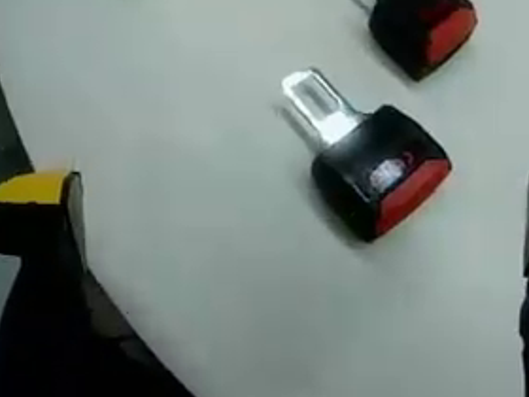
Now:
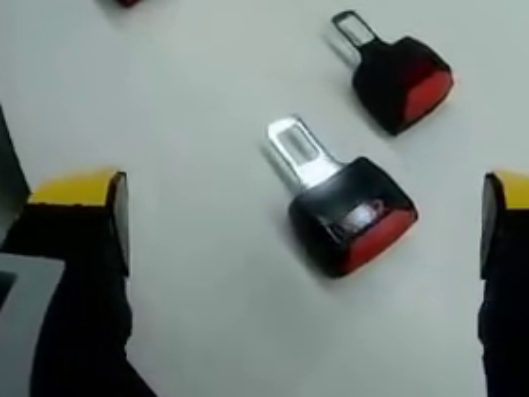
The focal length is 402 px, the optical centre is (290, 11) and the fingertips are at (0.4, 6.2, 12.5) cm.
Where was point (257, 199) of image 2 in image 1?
[278, 160]
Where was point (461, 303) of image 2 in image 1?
[501, 259]
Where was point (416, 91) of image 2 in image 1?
[438, 31]
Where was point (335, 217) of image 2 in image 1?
[362, 174]
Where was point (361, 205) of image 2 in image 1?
[389, 158]
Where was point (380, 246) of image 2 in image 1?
[413, 202]
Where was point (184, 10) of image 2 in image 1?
out of view
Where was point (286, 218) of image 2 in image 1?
[309, 178]
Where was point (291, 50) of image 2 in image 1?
out of view
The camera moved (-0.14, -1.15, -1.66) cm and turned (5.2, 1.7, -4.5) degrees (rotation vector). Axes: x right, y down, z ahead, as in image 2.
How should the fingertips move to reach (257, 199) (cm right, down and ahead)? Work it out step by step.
Same point in image 1: (278, 160)
Lens distortion: too large to triangulate
Estimated depth ≈ 20.0 cm
Right of the camera ≈ -1.8 cm
Down from the camera ≈ 10.1 cm
From the fingertips = (right, down, depth) − fingertips = (-1.8, 10.1, 20.0) − (0.4, 6.2, 12.5) = (-2.2, 3.9, 7.5) cm
If I closed now, would that point be between the fingertips? no
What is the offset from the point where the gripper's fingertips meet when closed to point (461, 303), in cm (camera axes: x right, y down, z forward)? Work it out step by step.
Same point in image 1: (501, 259)
Lens distortion: too large to triangulate
Estimated depth ≈ 16.2 cm
Right of the camera ≈ 9.4 cm
Down from the camera ≈ 16.0 cm
From the fingertips = (right, down, depth) − fingertips = (9.4, 16.0, 16.2) − (0.4, 6.2, 12.5) = (9.0, 9.8, 3.7) cm
If I closed now, would that point be between the fingertips? no
